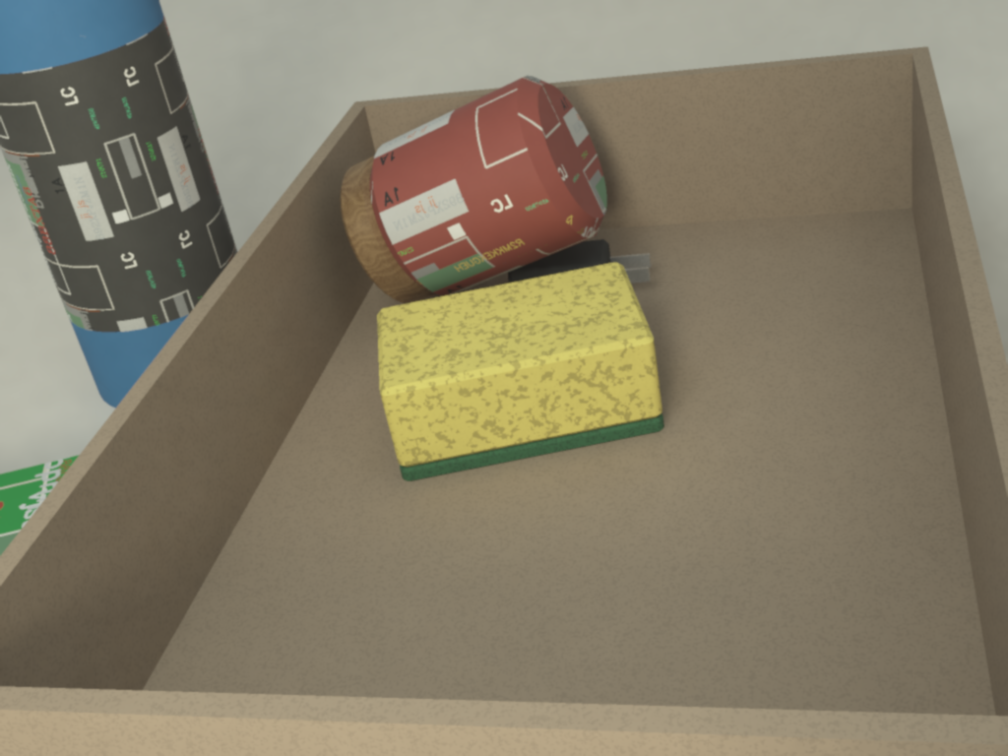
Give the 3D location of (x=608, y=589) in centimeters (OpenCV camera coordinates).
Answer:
(3.2, 6.5, 39.1)

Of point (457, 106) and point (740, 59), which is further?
point (740, 59)

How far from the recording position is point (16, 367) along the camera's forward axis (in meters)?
0.593

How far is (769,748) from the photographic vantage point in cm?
24.4

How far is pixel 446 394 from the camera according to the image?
17.27 inches

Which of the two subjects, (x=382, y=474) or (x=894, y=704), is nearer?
(x=894, y=704)

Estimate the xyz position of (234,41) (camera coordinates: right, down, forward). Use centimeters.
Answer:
(-21.6, -27.0, 101.4)

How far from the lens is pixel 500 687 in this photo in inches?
14.32

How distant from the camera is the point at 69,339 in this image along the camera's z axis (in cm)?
60.9

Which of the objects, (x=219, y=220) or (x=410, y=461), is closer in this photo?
(x=410, y=461)

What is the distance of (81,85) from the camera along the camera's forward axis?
46.3 centimetres

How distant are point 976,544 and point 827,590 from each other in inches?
1.77

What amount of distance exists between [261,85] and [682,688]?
2.180 ft

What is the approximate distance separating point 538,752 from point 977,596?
163 mm

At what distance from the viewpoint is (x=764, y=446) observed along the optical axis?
440 millimetres

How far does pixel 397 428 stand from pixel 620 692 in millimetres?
134

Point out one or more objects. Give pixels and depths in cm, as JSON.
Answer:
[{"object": "jar", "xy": [474, 193], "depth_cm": 49.5}]

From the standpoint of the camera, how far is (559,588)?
1.297ft
